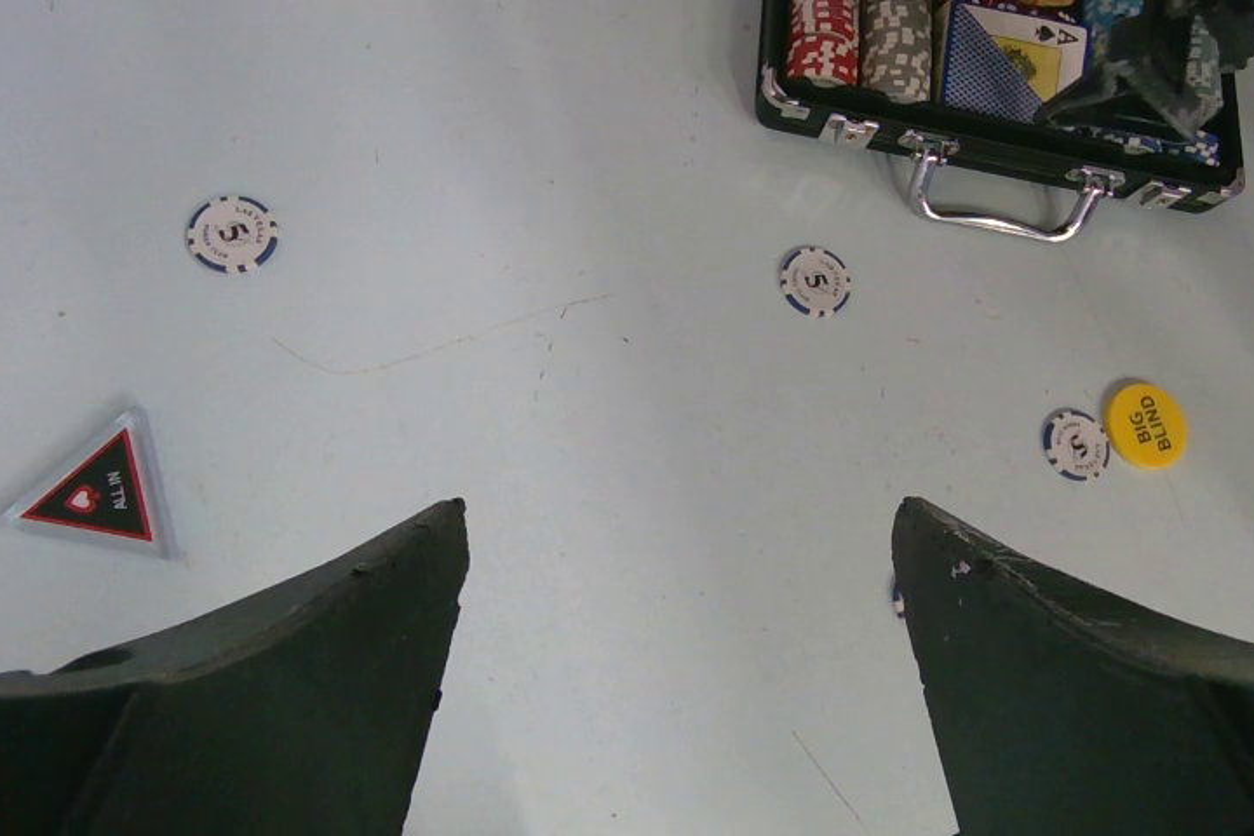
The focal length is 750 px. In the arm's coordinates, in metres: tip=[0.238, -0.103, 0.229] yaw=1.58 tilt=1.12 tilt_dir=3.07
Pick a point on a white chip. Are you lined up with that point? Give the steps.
White chip: at (815, 274)
Going straight down, the gripper lands at: (606, 569)
Offset right in the image ≈ 0.112 m
Offset up in the image ≈ 0.161 m
Image right, in the arm's axes = (cos(yaw), sin(yaw)) = (cos(1.58), sin(1.58)) = (-0.009, 1.000)
Image up, in the arm's axes = (-sin(yaw), cos(yaw)) = (-1.000, -0.009)
Move = offset right * image right + offset up * image up = 0.112 * (-0.009, 1.000) + 0.161 * (-1.000, -0.009) = (-0.162, 0.111) m
New position = tip + move = (0.238, -0.103) + (-0.162, 0.111) = (0.076, 0.008) m
Distance to move = sqrt((-0.162)^2 + 0.111^2) = 0.196 m
Lined up (within 0.02 m)? 0.196 >= 0.02, so no
